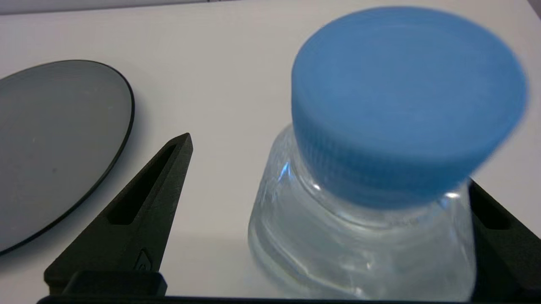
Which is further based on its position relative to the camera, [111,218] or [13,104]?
[13,104]

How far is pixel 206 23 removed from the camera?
0.363 m

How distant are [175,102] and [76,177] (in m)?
0.112

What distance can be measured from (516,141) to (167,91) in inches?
12.64

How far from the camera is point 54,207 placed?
0.707 ft

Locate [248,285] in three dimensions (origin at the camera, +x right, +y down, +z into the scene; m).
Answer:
(-0.015, 0.085, 0.175)

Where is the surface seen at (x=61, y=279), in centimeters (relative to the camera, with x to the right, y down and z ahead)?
(-4.8, 2.9, 6.2)

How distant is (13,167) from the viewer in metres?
0.249

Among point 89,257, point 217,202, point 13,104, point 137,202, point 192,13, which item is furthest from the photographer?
point 192,13

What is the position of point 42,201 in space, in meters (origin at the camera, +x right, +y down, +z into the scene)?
(-0.188, 0.039, 0.222)

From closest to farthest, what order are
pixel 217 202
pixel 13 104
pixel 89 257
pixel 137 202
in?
pixel 89 257
pixel 137 202
pixel 217 202
pixel 13 104

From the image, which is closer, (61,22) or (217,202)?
(217,202)

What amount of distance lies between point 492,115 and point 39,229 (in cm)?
36.3

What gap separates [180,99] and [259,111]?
0.088m

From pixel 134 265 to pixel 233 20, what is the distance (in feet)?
1.160

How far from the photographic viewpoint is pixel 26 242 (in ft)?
0.648

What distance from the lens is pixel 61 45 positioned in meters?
0.373

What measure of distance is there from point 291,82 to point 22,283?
264 mm

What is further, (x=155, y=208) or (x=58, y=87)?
(x=58, y=87)

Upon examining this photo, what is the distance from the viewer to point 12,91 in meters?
0.299

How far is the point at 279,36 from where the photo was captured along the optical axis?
0.327m

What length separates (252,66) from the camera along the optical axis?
30.1 cm

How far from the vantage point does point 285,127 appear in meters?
0.246
